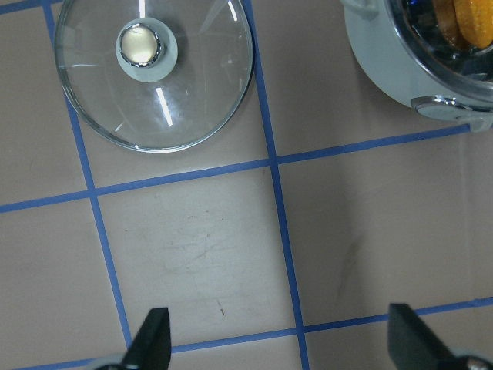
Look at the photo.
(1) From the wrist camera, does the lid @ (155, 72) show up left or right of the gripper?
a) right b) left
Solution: b) left
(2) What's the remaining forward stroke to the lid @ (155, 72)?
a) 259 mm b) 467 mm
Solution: a) 259 mm
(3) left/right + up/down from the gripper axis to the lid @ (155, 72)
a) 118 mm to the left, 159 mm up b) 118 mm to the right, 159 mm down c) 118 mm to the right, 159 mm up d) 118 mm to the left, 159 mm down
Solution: a) 118 mm to the left, 159 mm up
